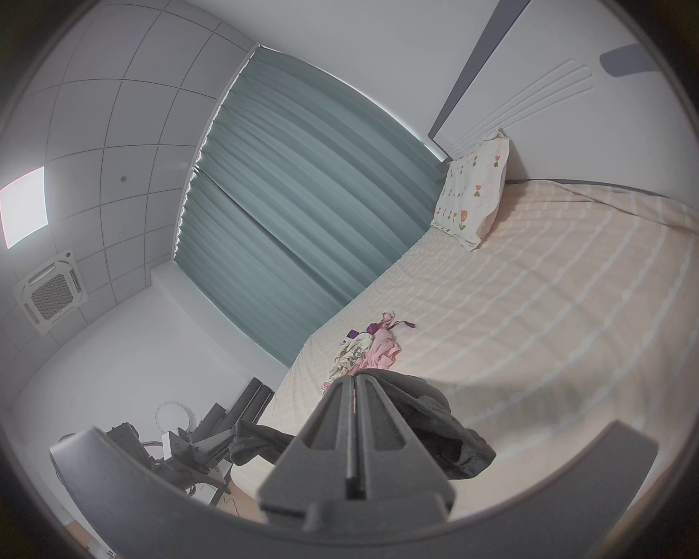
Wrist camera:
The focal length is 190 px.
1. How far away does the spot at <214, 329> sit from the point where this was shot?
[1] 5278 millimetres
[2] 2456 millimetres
2
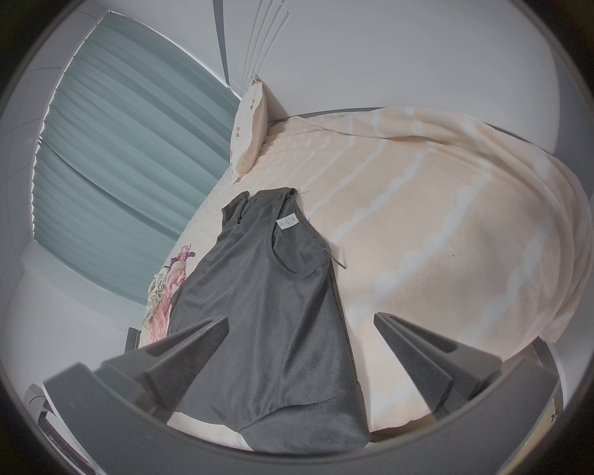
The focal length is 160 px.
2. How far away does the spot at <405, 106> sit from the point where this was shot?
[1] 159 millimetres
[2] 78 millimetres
1
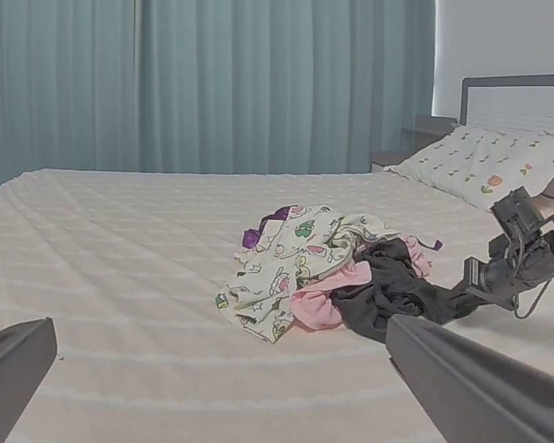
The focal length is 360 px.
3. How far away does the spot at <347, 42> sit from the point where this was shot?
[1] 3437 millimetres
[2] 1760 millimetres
2
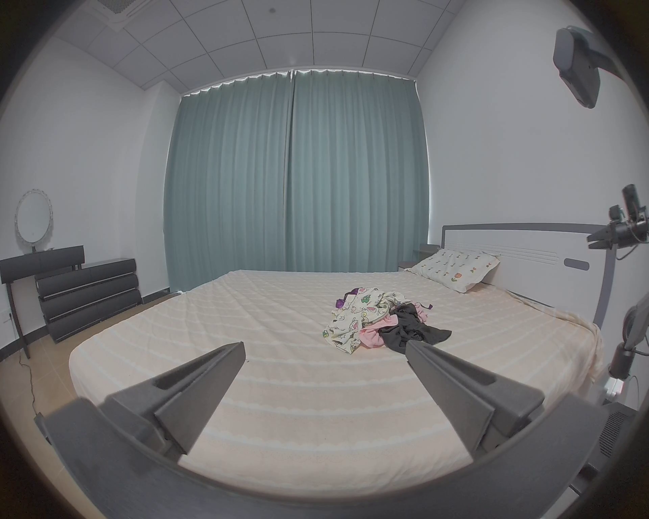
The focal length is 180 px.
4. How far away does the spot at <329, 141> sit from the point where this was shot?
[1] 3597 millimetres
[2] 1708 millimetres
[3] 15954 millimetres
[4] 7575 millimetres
2
